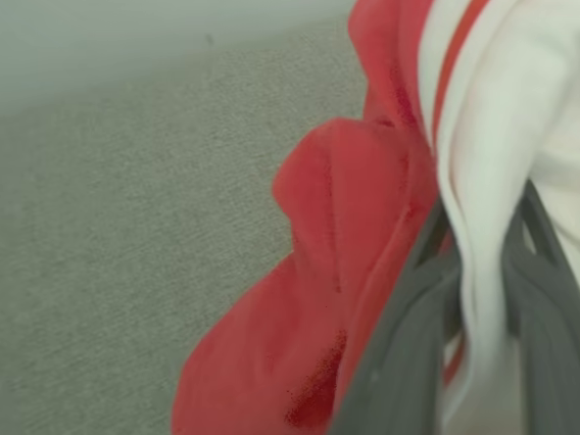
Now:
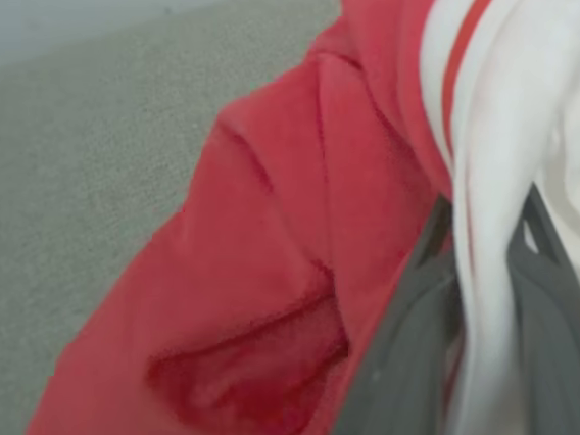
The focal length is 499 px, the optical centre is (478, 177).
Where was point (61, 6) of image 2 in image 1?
[115, 34]
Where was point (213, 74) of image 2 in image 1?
[273, 105]
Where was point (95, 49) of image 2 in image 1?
[164, 80]
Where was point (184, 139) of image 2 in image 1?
[252, 164]
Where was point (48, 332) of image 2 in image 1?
[147, 332]
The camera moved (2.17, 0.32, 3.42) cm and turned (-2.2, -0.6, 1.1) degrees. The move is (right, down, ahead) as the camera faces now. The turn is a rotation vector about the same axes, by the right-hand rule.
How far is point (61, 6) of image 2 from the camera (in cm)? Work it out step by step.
Same point in image 1: (115, 34)
Lens distortion: too large to triangulate
Estimated depth ≈ 38.3 cm
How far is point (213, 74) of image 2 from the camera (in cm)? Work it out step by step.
Same point in image 1: (273, 105)
Lens distortion: small
Without the rotation = (273, 105) rotated by (2.2, 0.6, -1.1) degrees = (276, 90)
Parallax in x = 276 - 213 = 63 px
Pixels from centre = 276 - 478 = -202 px
Depth = (focal length × move right - pixels from centre × move ahead) / parallax = (499 × 2.17 - (-202) × 3.42) / 63 = (1082.83 - (-690.84)) / 63 = 1773.67 / 63 = 28.2 cm
